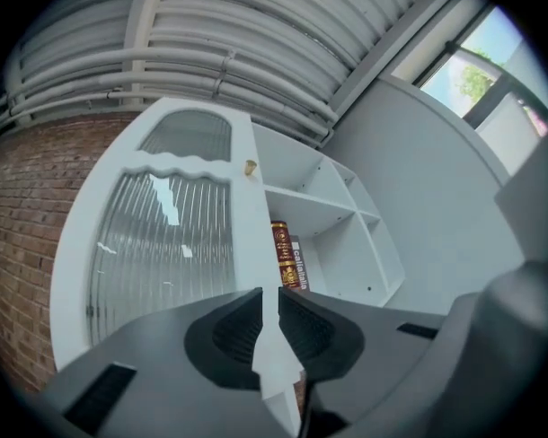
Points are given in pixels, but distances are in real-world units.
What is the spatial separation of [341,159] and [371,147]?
0.307 metres

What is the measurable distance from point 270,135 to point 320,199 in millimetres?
318

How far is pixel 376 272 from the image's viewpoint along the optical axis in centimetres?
37.1

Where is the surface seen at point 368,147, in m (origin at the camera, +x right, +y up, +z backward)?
(0.806, 0.606, -0.939)

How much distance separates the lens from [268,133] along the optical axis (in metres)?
0.461

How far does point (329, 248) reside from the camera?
1.799ft

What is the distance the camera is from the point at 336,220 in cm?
49.8

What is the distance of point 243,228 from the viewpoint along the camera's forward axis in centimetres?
18.3

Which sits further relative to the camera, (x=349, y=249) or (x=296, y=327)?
(x=349, y=249)

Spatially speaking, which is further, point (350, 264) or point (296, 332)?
point (350, 264)

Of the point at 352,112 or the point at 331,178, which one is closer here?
the point at 331,178

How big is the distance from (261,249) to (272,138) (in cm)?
46.7

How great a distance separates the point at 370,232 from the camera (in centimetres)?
63.9

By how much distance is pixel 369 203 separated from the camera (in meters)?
0.667

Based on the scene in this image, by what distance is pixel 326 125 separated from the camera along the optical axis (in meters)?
1.091

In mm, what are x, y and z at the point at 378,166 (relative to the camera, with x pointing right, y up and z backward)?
(822, 412, -874)

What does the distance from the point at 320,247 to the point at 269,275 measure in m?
0.474
